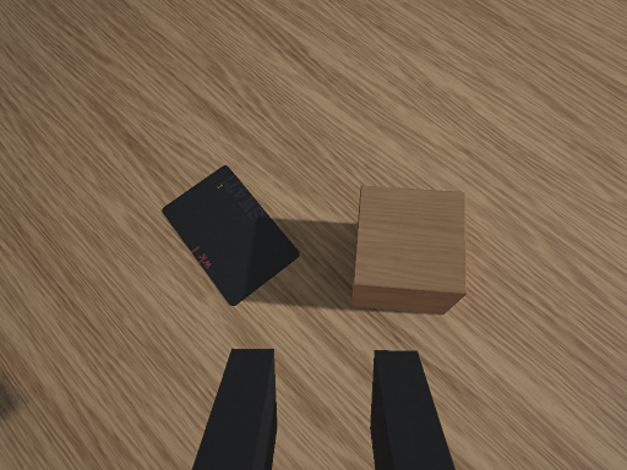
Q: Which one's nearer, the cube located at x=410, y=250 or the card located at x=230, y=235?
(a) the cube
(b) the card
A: a
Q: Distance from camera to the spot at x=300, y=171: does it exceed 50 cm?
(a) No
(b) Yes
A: a
